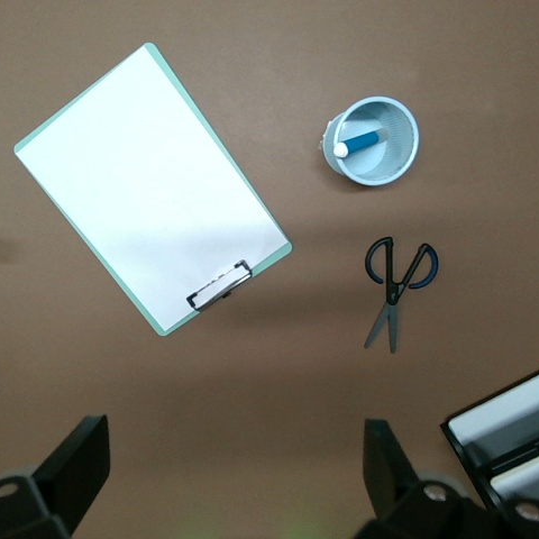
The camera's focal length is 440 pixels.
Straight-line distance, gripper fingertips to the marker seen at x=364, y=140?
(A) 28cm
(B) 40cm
(B)
